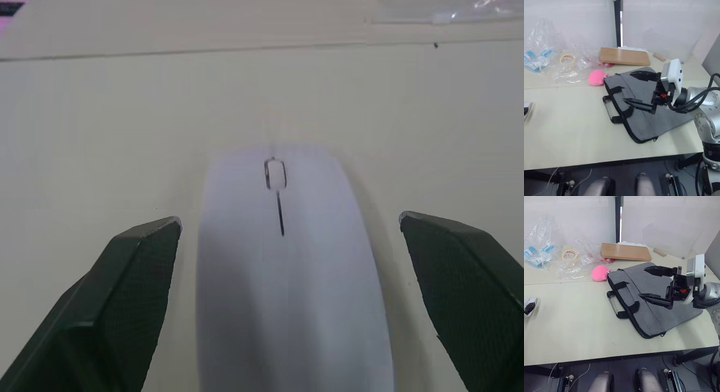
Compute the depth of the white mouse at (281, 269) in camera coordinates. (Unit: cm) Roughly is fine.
9 cm
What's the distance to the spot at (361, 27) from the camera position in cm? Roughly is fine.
24 cm
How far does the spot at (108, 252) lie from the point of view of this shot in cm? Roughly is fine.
7 cm
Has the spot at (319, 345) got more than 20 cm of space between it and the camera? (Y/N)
N
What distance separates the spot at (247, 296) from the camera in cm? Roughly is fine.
9 cm
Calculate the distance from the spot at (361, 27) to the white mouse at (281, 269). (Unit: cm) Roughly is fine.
21 cm
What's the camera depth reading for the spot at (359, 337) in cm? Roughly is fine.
8 cm
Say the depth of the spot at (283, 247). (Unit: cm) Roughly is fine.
10 cm
